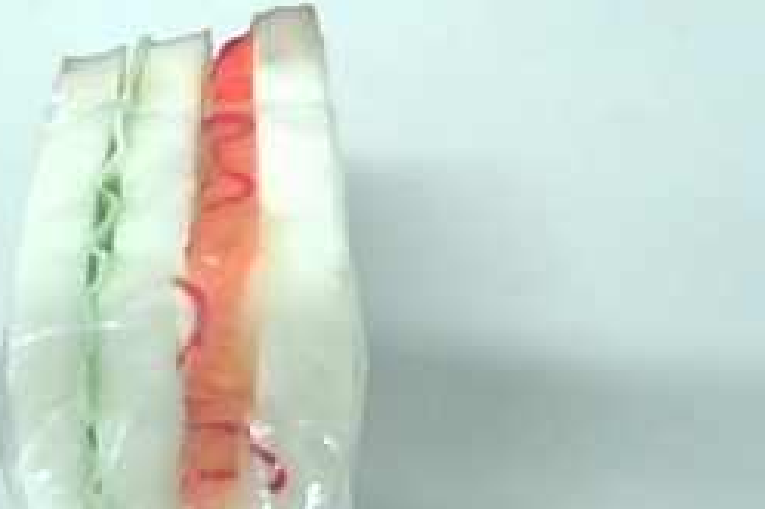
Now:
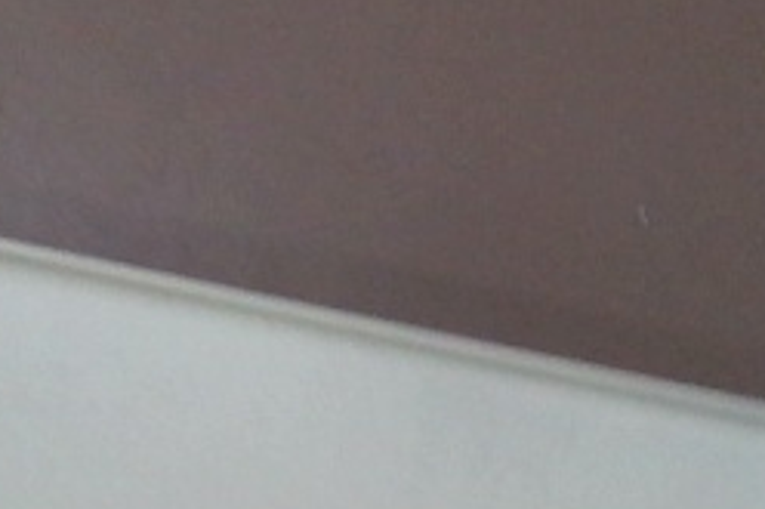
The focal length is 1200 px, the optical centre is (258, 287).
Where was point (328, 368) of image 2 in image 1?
out of view
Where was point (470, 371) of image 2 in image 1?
out of view
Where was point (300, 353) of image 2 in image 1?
out of view
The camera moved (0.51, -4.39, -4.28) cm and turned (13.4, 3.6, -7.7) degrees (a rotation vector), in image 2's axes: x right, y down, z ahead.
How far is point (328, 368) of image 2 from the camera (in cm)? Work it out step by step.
Match in image 1: out of view, so can't triangulate
Estimated depth ≈ 37.3 cm
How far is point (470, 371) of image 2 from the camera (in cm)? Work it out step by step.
Match in image 1: out of view, so can't triangulate
Estimated depth ≈ 37.3 cm
